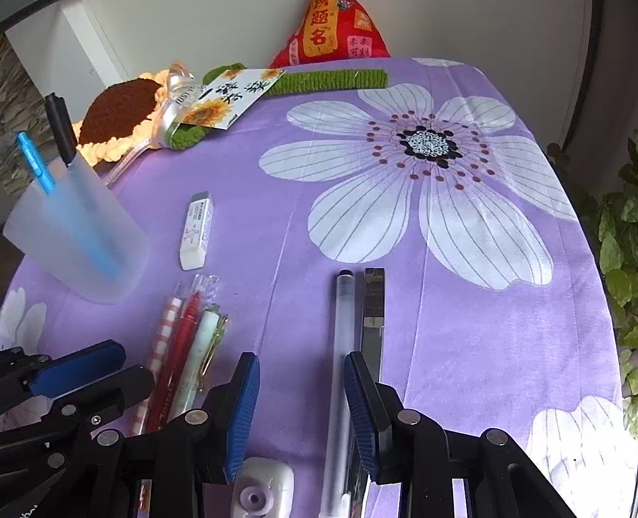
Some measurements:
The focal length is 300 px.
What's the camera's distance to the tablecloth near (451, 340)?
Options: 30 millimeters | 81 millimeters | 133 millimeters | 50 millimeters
133 millimeters
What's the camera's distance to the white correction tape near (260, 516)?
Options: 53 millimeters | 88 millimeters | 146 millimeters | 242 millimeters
88 millimeters
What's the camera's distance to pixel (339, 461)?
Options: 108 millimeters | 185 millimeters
108 millimeters
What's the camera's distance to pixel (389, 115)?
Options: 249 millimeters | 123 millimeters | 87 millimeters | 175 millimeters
249 millimeters
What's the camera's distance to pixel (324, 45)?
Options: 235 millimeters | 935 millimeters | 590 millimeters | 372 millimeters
372 millimeters
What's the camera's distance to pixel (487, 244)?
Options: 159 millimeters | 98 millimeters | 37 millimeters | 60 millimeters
159 millimeters
